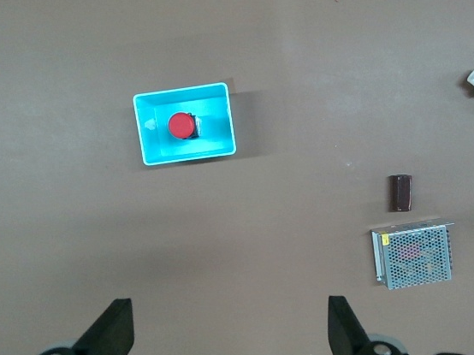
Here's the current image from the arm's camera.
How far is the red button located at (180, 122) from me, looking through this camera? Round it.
That's 0.49 m.

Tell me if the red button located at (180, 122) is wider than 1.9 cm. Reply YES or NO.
YES

